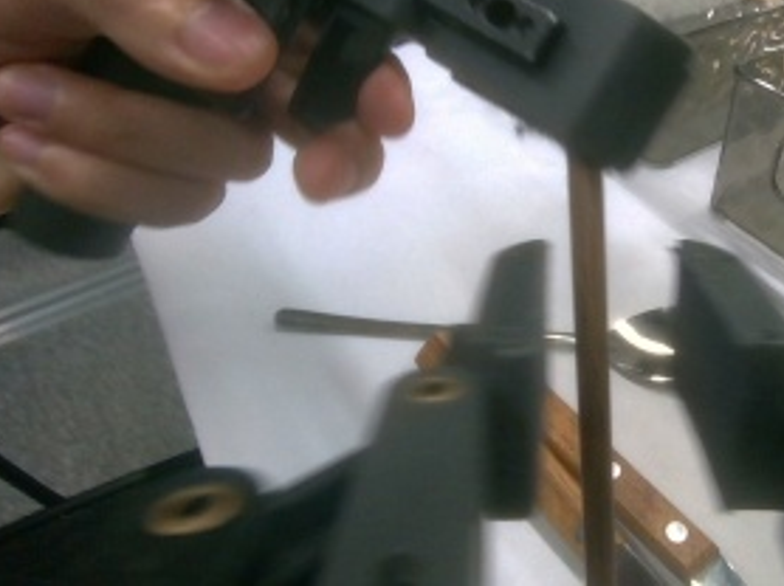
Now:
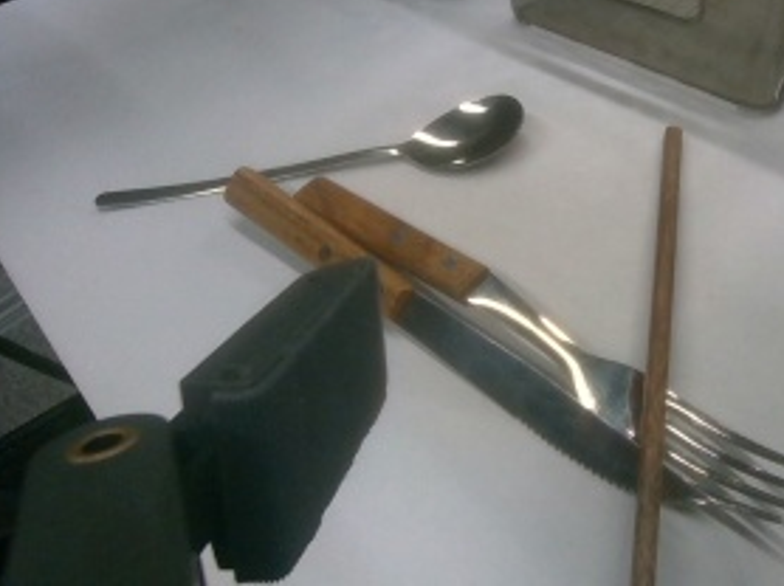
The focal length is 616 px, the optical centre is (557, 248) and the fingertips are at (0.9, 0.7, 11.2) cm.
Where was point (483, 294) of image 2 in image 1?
[711, 581]
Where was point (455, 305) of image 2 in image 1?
[675, 583]
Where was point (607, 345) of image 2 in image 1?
out of view
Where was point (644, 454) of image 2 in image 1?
out of view
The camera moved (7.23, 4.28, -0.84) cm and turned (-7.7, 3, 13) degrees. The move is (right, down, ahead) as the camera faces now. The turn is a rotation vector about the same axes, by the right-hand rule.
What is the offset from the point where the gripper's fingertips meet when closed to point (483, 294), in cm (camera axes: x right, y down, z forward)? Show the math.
In image 1: (711, 581)
Lens distortion: small
Without the rotation = (711, 581) rotated by (7.7, -3, -13) degrees = (727, 442)
Parallax in x = 727 − 483 = 244 px
Pixels from centre = 727 − 557 = 170 px
Depth = (focal length × move right − pixels from centre × move ahead) ÷ parallax = (616 × 7.23 − 170 × (-0.84)) ÷ 244 = (4453.68 − (-142.8)) ÷ 244 = 4596.48 ÷ 244 = 18.8 cm
Right of the camera = (x − centre x) × depth ÷ focal length = (483 − 557) × 18.8 ÷ 616 = -2.3 cm
Down from the camera = (y − centre y) × depth ÷ focal length = (294 − 248) × 18.8 ÷ 616 = 1.4 cm
Offset = (right, down, depth) − fingertips = (-2.3, 1.4, 18.8) − (0.9, 0.7, 11.2) = (-3.2, 0.7, 7.6) cm
Between the fingers? no
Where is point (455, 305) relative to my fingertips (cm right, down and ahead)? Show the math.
In image 1: (675, 583)
Lens distortion: small
Without the rotation = (675, 583) rotated by (7.7, -3, -13) degrees = (695, 452)
Parallax in x = 695 − 455 = 240 px
Pixels from centre = 695 − 557 = 138 px
Depth = (focal length × move right − pixels from centre × move ahead) ÷ parallax = (616 × 7.23 − 138 × (-0.84)) ÷ 240 = (4453.68 − (-115.92)) ÷ 240 = 4569.6 ÷ 240 = 19.0 cm
Right of the camera = (x − centre x) × depth ÷ focal length = (455 − 557) × 19.0 ÷ 616 = -3.1 cm
Down from the camera = (y − centre y) × depth ÷ focal length = (305 − 248) × 19.0 ÷ 616 = 1.8 cm
Offset = (right, down, depth) − fingertips = (-3.1, 1.8, 19.0) − (0.9, 0.7, 11.2) = (-4.0, 1.1, 7.8) cm
Between the fingers? no
